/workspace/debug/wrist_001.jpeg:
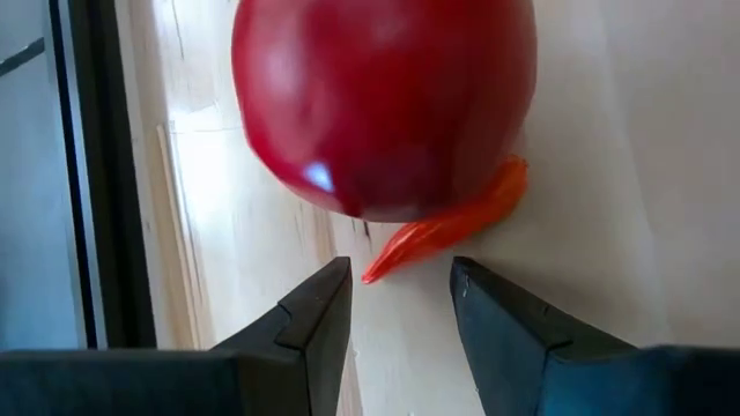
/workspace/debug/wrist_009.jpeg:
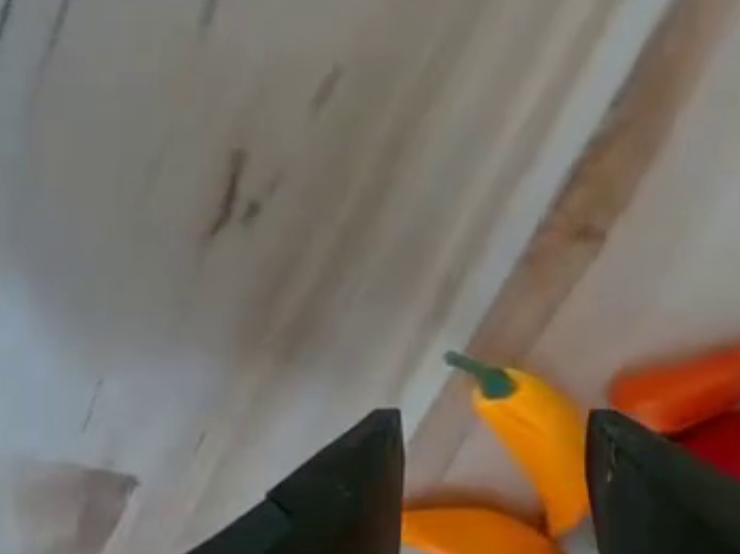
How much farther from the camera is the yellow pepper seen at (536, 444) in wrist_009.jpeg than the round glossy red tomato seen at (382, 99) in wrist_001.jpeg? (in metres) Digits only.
0.070
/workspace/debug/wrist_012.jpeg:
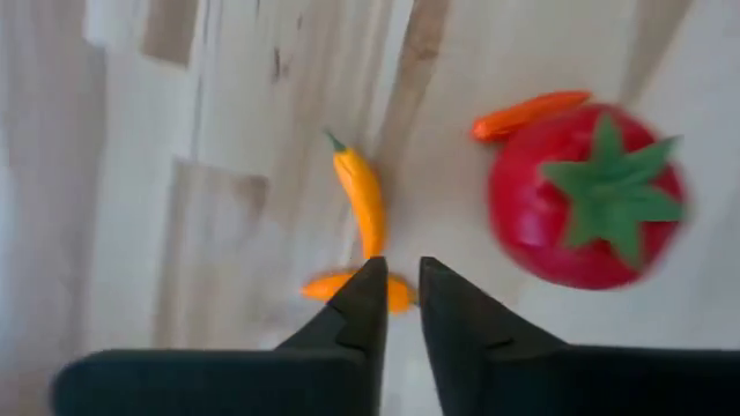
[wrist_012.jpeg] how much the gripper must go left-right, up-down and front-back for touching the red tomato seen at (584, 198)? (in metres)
right by 0.056, up by 0.019 and forward by 0.015
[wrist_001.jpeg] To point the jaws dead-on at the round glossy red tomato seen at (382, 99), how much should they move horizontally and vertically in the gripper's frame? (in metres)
left by 0.008 and up by 0.052
